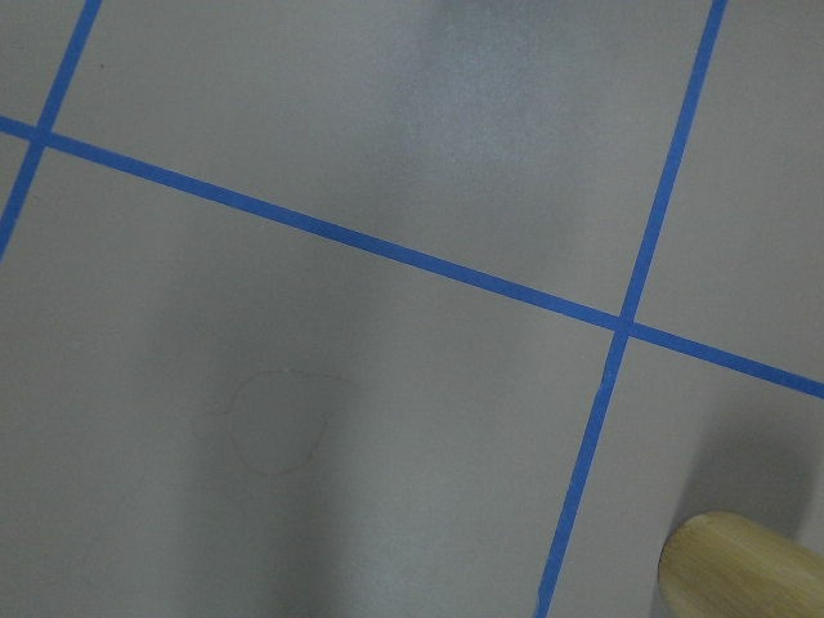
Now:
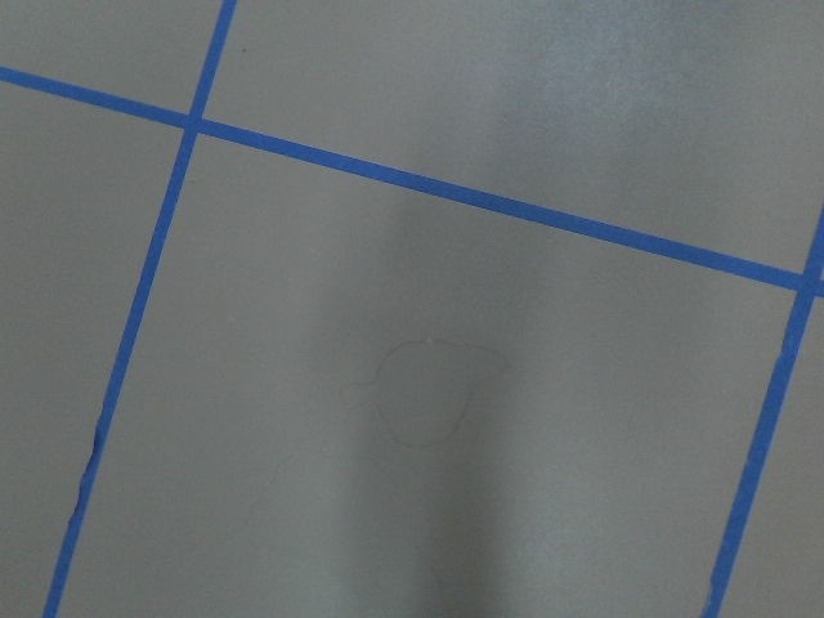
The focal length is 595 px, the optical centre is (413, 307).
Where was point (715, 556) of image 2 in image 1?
[542, 570]
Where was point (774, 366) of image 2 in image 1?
[595, 397]
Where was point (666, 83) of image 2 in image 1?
[511, 139]
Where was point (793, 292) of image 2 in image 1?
[611, 332]
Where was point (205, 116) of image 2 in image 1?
[54, 130]
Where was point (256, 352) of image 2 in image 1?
[102, 379]
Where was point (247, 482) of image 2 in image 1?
[86, 516]
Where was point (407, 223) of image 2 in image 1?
[267, 253]
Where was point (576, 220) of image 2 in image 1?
[428, 259]
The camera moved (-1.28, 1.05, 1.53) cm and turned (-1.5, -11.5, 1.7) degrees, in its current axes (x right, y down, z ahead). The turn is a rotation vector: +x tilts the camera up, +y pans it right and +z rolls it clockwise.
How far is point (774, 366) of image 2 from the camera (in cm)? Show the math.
Match in image 1: (595, 397)
Lens distortion: small
With the camera's turn undone = (595, 397) rotated by (1.5, 11.5, -1.7) degrees = (738, 381)
Disparity in x = 738 − 774 = -36 px
Pixels from centre = 738 − 413 = 325 px
Depth = (focal length × move right − pixels from centre × move ahead) ÷ disparity = (595 × (-1.28) − 325 × 1.53) ÷ (-36) = (-761.6 − 497.25) ÷ (-36) = -1258.85 ÷ (-36) = 35.0 cm
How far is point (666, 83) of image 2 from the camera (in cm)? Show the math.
Match in image 1: (511, 139)
Lens distortion: small
With the camera's turn undone = (511, 139) rotated by (1.5, 11.5, -1.7) degrees = (635, 107)
Disparity in x = 635 − 666 = -31 px
Pixels from centre = 635 − 413 = 222 px
Depth = (focal length × move right − pixels from centre × move ahead) ÷ disparity = (595 × (-1.28) − 222 × 1.53) ÷ (-31) = (-761.6 − 339.66) ÷ (-31) = -1101.26 ÷ (-31) = 35.5 cm
